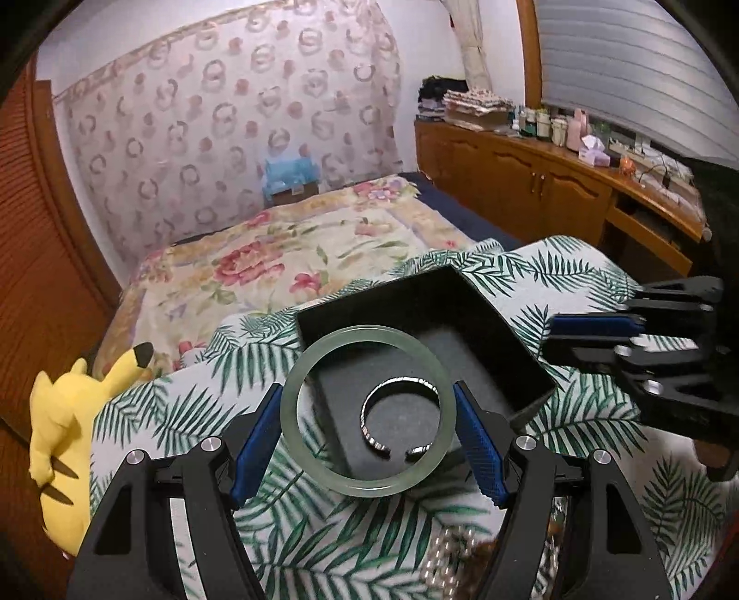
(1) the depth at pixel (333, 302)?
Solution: 19.8 centimeters
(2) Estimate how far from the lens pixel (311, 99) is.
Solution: 142.8 centimeters
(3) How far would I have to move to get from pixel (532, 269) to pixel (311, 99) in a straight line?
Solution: 184.9 centimeters
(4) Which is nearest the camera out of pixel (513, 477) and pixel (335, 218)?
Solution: Pixel (513, 477)
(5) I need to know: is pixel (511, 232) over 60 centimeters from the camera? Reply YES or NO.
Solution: YES
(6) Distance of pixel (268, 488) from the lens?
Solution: 16.0 centimeters
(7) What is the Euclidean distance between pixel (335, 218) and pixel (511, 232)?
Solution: 99.2 centimeters
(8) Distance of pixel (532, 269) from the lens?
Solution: 29.0 centimeters
